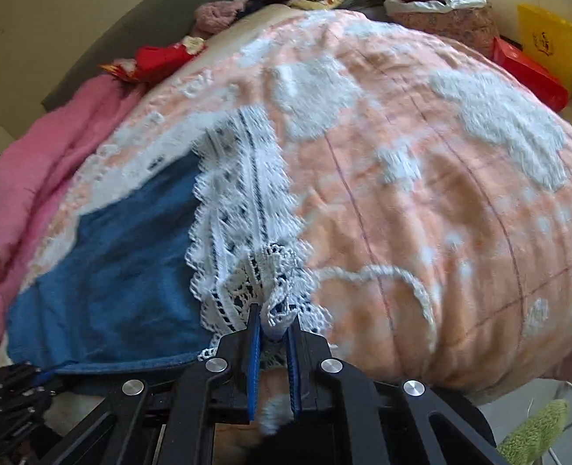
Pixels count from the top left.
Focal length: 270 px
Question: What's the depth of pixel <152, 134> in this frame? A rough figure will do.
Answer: 42 centimetres

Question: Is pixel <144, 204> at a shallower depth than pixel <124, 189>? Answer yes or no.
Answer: yes

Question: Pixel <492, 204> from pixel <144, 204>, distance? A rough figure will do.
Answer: 28 centimetres

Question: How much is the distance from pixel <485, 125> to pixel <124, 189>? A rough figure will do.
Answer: 43 centimetres

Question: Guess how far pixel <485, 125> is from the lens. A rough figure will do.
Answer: 14 centimetres

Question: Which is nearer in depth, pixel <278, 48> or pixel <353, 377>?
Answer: pixel <353, 377>

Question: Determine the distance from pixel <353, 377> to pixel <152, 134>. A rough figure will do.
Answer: 49 centimetres

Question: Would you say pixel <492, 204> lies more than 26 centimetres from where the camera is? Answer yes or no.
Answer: no

